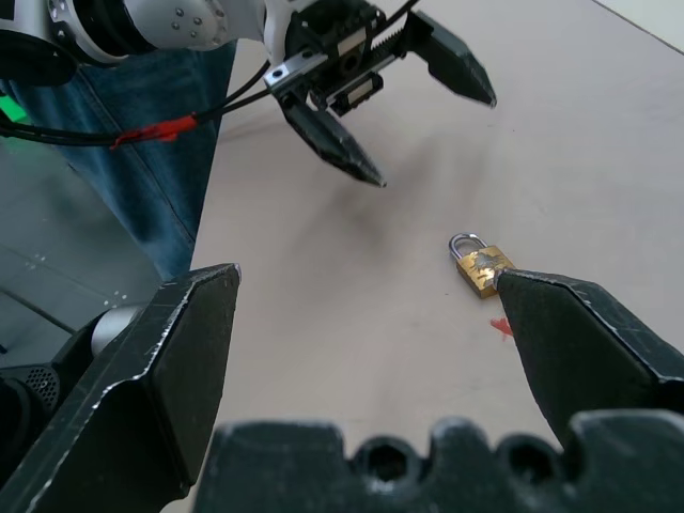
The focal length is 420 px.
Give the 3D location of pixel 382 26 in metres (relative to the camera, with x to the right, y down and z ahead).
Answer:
(0.024, -0.125, 0.230)

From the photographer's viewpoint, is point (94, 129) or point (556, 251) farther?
point (94, 129)

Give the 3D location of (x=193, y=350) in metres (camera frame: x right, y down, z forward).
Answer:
(-0.024, 0.016, 0.072)

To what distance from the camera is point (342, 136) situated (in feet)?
0.734

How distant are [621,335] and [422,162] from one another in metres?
0.245

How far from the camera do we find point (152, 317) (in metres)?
0.067

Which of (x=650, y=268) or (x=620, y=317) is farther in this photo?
(x=650, y=268)

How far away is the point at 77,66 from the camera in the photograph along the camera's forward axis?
1.022 feet

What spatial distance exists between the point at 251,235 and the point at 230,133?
0.444ft

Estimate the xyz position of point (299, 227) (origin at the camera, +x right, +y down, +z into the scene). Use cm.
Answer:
(-2.4, -1.9, 27.6)

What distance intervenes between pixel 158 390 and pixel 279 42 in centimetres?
22.1

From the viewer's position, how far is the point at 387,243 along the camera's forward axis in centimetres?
25.3

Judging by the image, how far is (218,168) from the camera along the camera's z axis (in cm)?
33.4

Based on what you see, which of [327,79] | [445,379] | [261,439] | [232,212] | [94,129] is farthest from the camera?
[94,129]

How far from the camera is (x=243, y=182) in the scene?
31.8cm

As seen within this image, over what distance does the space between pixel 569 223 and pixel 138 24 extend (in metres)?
0.293

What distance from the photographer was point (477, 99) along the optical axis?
247 mm

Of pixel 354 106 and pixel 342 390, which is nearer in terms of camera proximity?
pixel 342 390

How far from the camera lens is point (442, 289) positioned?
0.745 ft

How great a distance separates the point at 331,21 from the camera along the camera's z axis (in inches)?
8.76

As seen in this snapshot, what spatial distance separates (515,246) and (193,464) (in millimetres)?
208

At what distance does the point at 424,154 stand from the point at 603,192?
0.114m

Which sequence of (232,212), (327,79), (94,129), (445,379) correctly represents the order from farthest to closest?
(94,129)
(232,212)
(327,79)
(445,379)
